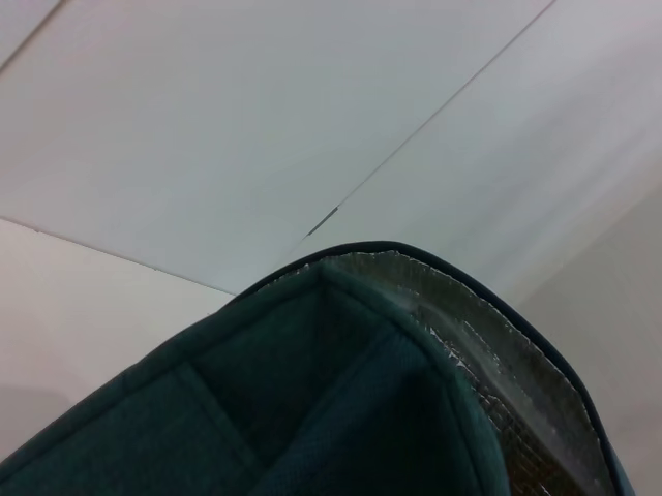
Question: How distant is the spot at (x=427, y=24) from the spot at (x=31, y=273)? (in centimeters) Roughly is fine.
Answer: 36 cm.

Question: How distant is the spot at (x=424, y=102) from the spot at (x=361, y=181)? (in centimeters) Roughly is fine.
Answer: 10 cm.

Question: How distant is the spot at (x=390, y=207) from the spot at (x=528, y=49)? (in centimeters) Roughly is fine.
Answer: 22 cm.

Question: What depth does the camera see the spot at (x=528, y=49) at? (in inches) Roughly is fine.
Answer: 26 in.

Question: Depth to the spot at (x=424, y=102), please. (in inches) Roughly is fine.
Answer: 24 in.

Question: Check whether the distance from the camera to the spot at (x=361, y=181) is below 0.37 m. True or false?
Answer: False.

